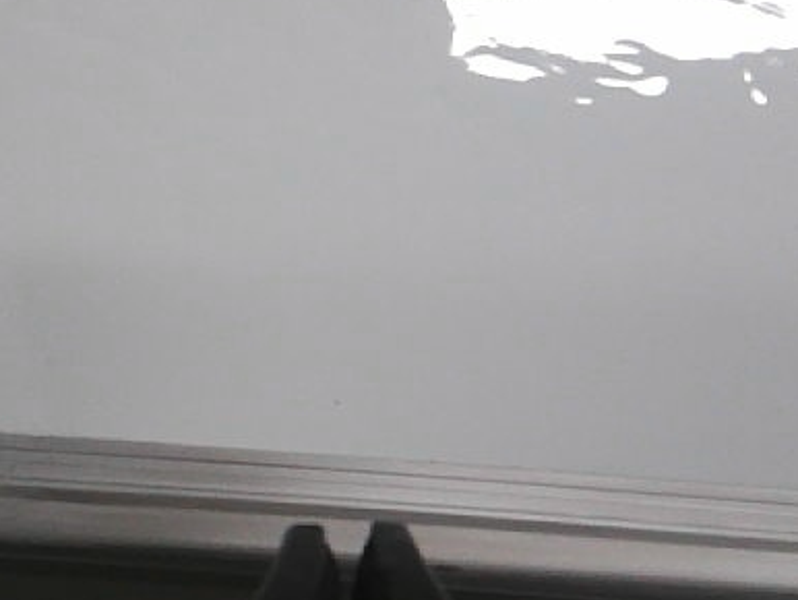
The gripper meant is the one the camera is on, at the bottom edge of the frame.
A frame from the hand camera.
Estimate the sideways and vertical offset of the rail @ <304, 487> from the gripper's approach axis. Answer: left 0.7 cm / down 2.4 cm
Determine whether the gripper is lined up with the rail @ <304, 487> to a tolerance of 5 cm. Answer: yep
